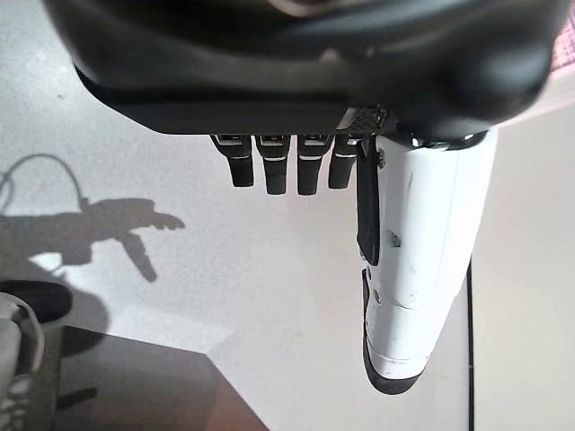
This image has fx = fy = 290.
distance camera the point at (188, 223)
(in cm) 60.6
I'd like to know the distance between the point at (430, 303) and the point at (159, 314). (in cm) 57.7
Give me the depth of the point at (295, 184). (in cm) 81.5
